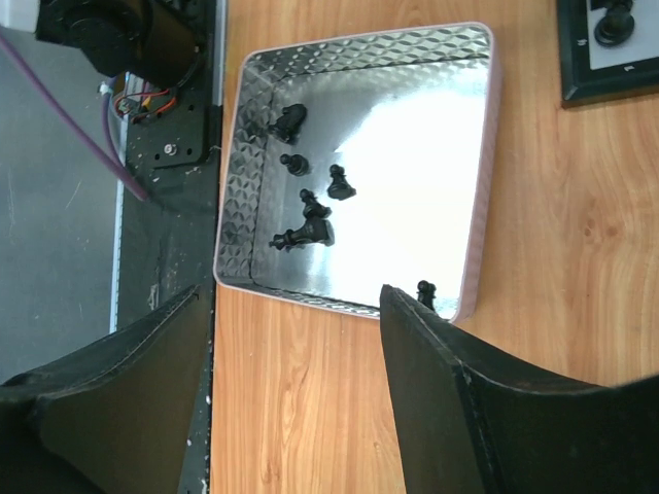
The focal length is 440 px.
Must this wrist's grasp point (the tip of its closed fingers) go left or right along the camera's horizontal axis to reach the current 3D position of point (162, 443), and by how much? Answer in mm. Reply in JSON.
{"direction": "left", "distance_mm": 19}

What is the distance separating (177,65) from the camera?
36.3cm

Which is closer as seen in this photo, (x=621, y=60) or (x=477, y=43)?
(x=621, y=60)

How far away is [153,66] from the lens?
34.7 centimetres

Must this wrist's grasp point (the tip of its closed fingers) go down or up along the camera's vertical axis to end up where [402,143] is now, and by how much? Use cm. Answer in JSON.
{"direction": "up", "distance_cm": 8.8}

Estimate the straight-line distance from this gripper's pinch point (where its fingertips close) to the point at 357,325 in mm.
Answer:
178

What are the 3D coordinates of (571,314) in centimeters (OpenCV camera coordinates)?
(13.8, 3.8, 26.3)

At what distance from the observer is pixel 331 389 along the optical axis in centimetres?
32.3

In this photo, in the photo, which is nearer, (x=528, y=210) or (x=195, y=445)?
(x=528, y=210)

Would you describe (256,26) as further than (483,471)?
Yes

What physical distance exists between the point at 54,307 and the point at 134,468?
0.47 m

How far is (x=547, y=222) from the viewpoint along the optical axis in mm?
272

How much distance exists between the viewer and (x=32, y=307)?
1.573 ft

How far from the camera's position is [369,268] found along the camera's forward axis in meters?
0.31

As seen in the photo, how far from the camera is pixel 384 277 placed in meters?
0.31

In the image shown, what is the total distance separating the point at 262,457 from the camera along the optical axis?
34.3cm

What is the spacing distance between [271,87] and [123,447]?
321mm

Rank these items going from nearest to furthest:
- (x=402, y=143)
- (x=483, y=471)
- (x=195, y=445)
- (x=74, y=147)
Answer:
(x=483, y=471) < (x=402, y=143) < (x=195, y=445) < (x=74, y=147)

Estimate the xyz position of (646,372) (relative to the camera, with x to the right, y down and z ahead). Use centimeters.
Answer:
(16.7, 6.6, 24.7)

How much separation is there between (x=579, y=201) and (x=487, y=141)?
6.4 centimetres

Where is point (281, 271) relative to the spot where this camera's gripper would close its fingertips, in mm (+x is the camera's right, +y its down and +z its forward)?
(-20, 2, 194)

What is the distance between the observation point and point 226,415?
0.36 meters

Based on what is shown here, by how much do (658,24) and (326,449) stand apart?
1.060 feet

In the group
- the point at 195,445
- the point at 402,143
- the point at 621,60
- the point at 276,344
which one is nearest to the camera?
the point at 621,60

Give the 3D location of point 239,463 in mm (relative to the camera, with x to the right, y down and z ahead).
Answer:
(-73, 175, 352)

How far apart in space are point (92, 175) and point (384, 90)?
1.057 ft

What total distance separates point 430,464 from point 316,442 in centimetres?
25.4
